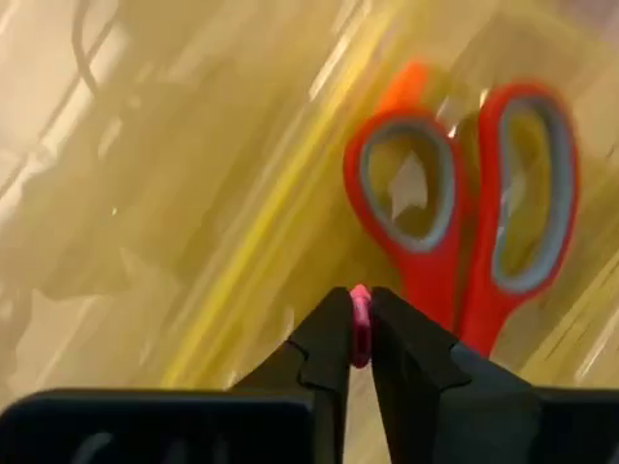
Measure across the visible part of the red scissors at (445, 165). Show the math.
True span ≈ 7.9 cm
Edges: (382, 110), (560, 266)
Apparent span = √((560 − 382)² + (266 − 110)²) = 237 px
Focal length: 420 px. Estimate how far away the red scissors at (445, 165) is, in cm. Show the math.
Distance from the camera = focal length × true span ÷ apparent span = 420 × 7.9 ÷ 237 = 14.0 cm
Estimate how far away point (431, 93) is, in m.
0.151
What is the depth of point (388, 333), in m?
0.082
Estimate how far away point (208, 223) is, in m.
0.155
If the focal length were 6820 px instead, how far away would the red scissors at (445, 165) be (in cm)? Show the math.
Distance from the camera = focal length × true span ÷ apparent span = 6820 × 7.9 ÷ 237 = 227.3 cm
